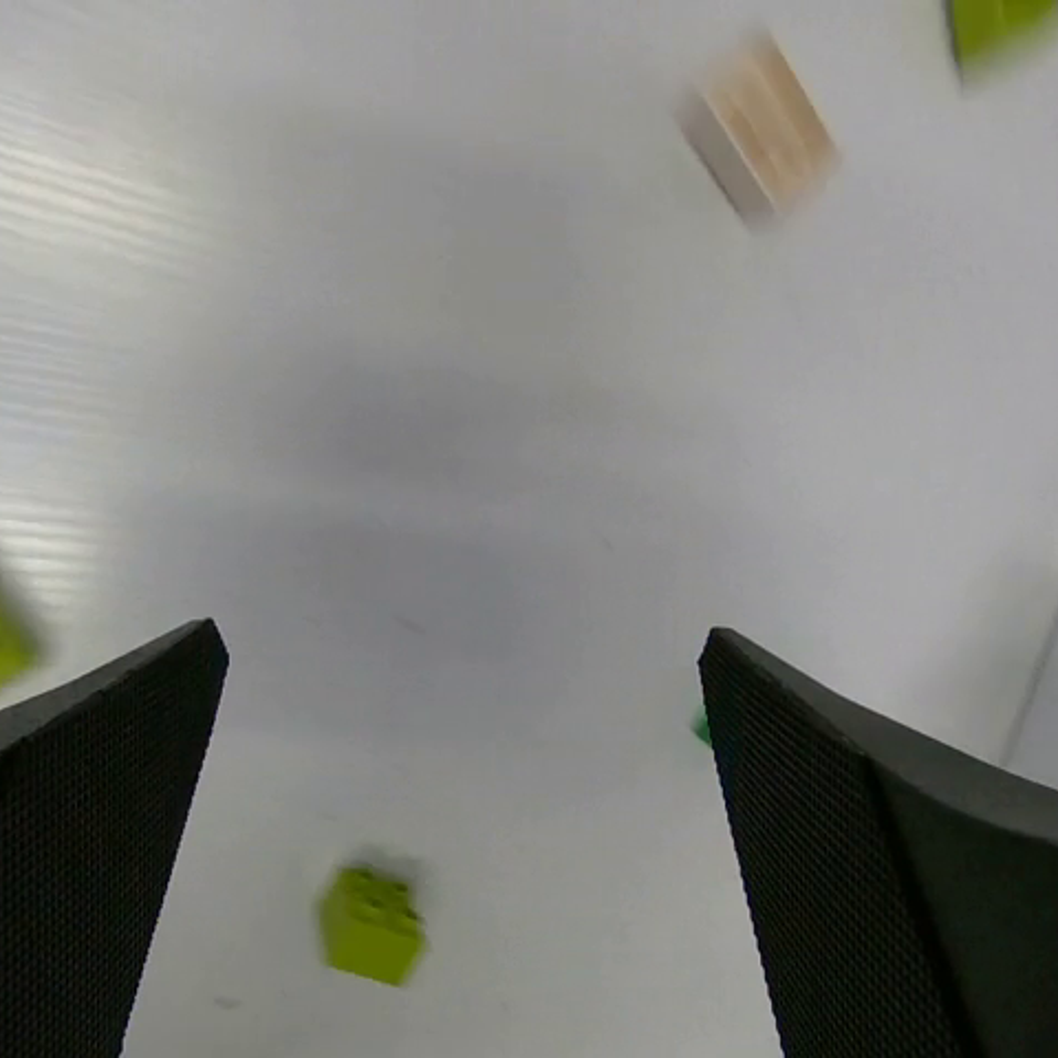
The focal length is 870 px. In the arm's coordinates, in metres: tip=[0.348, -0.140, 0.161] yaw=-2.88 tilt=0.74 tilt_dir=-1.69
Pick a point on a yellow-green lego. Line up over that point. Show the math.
Yellow-green lego: pixel (371, 926)
Where the gripper would land: (334, 498)
Gap right in the image ≈ 0.006 m
Gap up in the image ≈ -0.150 m
Image right, in the arm's axes = (cos(yaw), sin(yaw)) = (cos(-2.88), sin(-2.88)) = (-0.966, -0.259)
Image up, in the arm's axes = (-sin(yaw), cos(yaw)) = (0.259, -0.966)
Move = gap right * image right + gap up * image up = 0.006 * (-0.966, -0.259) + (-0.150) * (0.259, -0.966) = (-0.045, 0.143) m
Goal = tip + move = (0.348, -0.140) + (-0.045, 0.143) = (0.303, 0.003) m
Distance to move = sqrt((-0.045)^2 + 0.143^2) = 0.150 m
Already lined up (within 0.02 m)? 0.150 >= 0.02, so no
